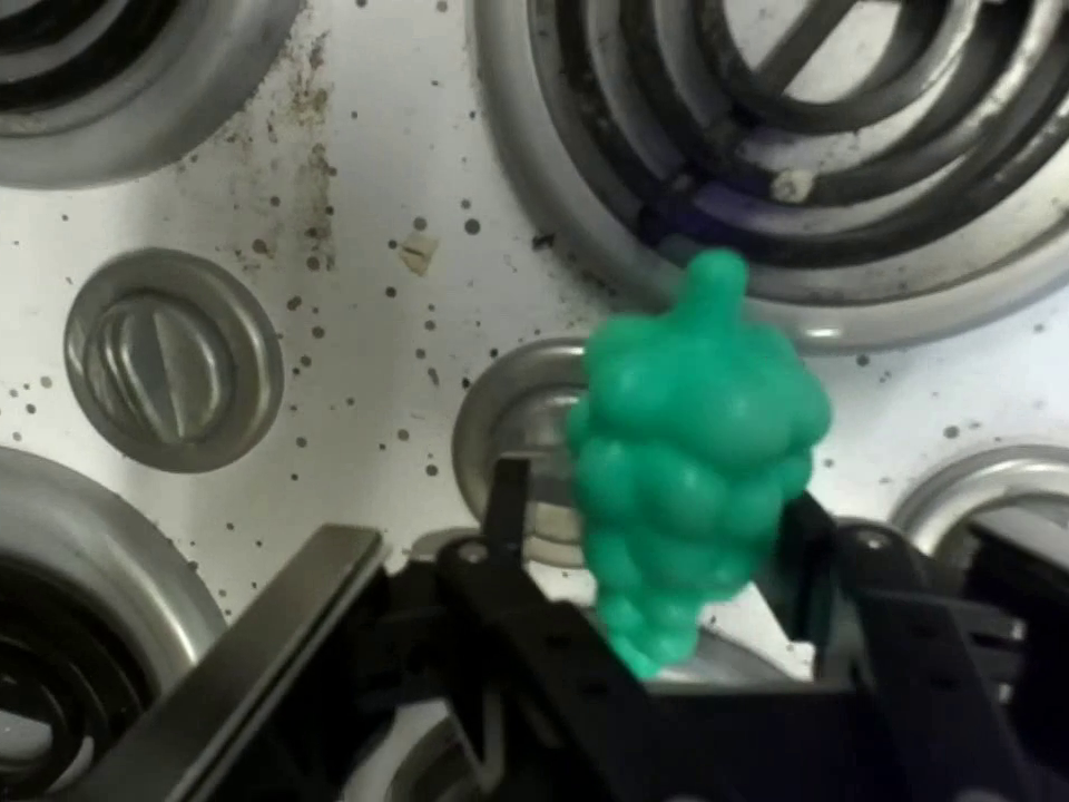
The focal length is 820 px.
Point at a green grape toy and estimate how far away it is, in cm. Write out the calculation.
Location: (700, 421)
Edges: (599, 328), (753, 575)
Size in pixels = √((753 - 599)² + (575 - 328)²) = 291 px
True size ≈ 4.9 cm
Depth = focal length · true size / size in pixels = 820 · 4.9 / 291 = 13.8 cm
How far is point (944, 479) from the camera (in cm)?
17.3
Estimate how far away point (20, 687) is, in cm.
21.6
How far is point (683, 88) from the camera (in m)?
0.15
